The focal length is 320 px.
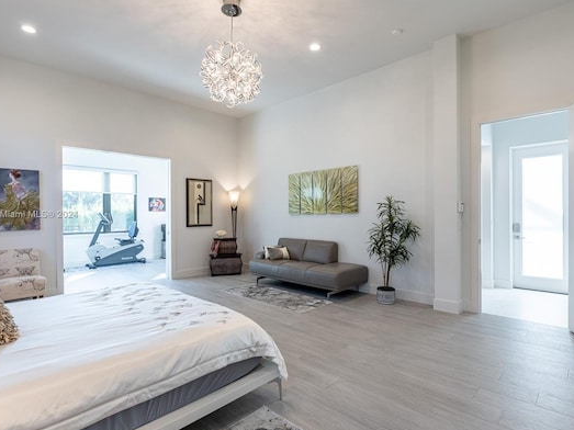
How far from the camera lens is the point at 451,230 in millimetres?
4110

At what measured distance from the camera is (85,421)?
1.38 meters

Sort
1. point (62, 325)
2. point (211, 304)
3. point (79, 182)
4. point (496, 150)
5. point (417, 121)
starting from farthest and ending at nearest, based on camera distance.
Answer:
point (79, 182)
point (496, 150)
point (417, 121)
point (211, 304)
point (62, 325)

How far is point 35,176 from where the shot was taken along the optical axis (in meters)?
4.86

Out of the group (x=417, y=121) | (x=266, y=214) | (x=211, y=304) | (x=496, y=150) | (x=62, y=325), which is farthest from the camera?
(x=266, y=214)

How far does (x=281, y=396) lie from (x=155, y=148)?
5339mm

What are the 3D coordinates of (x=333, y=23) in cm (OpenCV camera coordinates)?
(55, -227, 375)

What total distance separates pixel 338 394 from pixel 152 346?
1373 millimetres

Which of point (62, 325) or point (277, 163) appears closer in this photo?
point (62, 325)

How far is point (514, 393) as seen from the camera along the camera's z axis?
225cm

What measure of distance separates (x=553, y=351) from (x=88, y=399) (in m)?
3.68

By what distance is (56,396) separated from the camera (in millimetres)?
1339

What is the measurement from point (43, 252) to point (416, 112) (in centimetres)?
604

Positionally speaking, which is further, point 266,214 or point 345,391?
point 266,214

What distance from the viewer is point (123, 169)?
9407mm

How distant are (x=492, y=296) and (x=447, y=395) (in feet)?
11.3

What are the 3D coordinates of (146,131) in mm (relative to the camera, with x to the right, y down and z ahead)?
(-2677, -1601, 6049)

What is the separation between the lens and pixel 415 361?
2.77 m

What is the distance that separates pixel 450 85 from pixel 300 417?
416 cm

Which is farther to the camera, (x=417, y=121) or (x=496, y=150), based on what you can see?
(x=496, y=150)

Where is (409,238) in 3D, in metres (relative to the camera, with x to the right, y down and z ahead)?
(1.81, 0.35, 4.67)

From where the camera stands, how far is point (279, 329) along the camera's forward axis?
11.8ft

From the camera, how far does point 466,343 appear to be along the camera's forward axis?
312 centimetres
